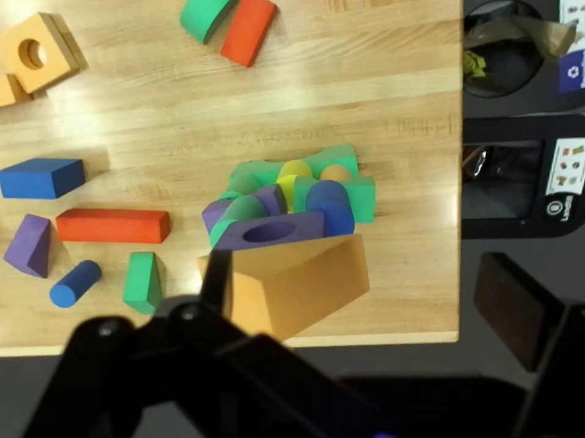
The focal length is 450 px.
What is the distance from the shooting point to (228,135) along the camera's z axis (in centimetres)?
59.3

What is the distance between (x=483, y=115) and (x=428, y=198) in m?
0.518

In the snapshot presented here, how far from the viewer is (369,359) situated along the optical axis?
1906 mm

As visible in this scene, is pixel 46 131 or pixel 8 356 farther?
pixel 8 356

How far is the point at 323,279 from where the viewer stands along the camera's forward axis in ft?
0.824

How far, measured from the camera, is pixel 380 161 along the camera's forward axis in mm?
587

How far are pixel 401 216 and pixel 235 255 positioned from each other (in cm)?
39.7

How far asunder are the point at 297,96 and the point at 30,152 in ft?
1.278

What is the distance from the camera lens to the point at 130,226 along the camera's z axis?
1.983 feet

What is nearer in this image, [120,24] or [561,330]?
[561,330]

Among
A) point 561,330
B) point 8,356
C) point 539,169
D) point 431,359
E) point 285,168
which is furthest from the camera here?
point 431,359

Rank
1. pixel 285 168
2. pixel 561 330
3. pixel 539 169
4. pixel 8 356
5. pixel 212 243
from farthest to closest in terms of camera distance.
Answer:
pixel 539 169 → pixel 8 356 → pixel 285 168 → pixel 212 243 → pixel 561 330

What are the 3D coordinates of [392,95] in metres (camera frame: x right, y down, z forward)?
(0.123, -0.153, 0.558)

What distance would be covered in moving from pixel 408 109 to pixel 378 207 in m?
0.132

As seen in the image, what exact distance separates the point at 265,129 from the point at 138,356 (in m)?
0.503

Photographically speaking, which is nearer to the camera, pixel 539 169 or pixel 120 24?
pixel 120 24

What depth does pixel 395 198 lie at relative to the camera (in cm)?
60.4

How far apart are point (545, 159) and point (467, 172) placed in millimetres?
164

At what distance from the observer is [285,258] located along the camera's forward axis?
248 mm

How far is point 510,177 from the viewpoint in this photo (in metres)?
1.081

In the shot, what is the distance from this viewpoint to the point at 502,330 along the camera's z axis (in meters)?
0.146

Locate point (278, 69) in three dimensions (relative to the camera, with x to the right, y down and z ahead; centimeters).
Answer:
(-1.8, -18.8, 55.8)

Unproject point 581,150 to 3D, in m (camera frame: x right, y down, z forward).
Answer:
(0.636, -0.152, 1.017)
